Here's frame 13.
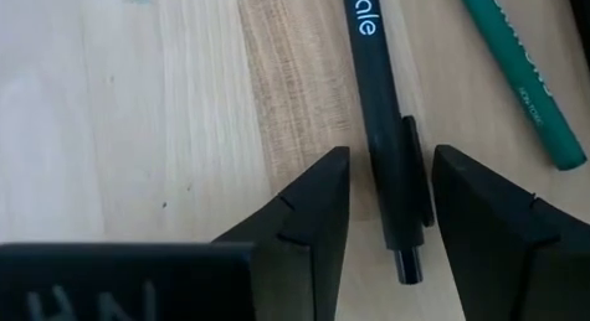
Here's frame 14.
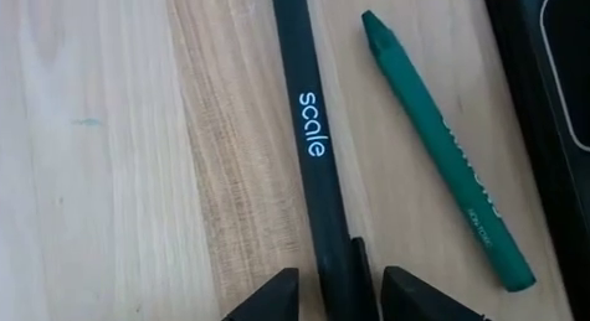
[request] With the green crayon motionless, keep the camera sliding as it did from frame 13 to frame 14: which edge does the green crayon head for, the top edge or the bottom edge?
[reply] the bottom edge
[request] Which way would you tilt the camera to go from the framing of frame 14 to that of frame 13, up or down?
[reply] down
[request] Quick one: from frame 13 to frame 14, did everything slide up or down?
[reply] down
